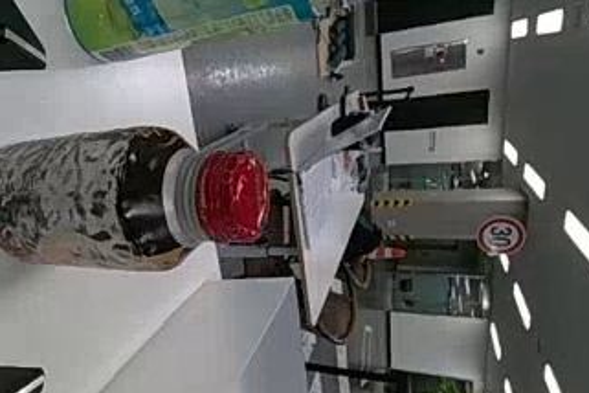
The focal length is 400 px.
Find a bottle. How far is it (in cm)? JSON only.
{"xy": [107, 199], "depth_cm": 15.0}
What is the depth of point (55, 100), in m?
0.232
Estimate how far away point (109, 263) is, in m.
0.169
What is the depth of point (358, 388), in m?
7.007
